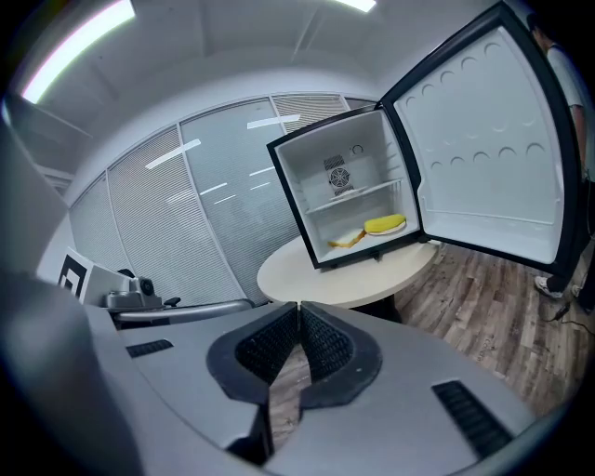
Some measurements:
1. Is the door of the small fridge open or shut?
Wide open.
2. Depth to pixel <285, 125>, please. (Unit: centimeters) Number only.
141.8
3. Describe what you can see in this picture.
A small fridge stands on a round, pale table with its door open, showing a yellow item and a bread-like slice inside, with your gripper in the foreground, glass partitions with blinds behind and part of a person at the right edge.
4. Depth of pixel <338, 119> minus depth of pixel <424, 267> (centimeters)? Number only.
4.7
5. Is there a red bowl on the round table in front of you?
No, there is no red bowl on the table.
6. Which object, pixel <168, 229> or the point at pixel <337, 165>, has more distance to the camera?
pixel <168, 229>
